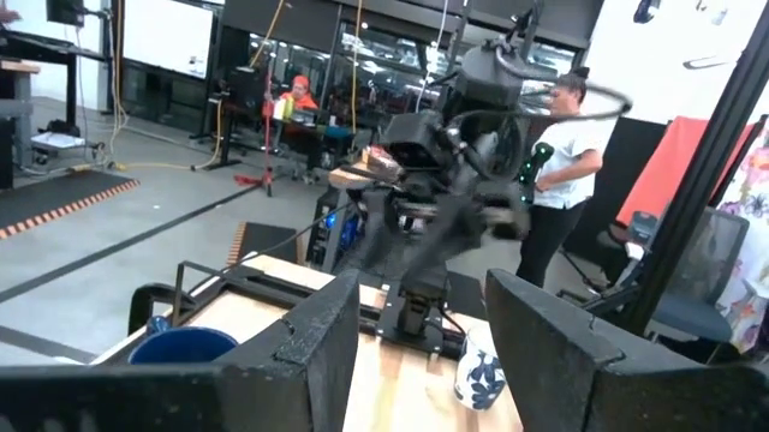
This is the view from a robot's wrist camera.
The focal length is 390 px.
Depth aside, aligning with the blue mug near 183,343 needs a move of 10 inches to the left and 9 inches down.
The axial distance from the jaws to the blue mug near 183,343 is 10 inches.
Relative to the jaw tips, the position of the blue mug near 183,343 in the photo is lower.
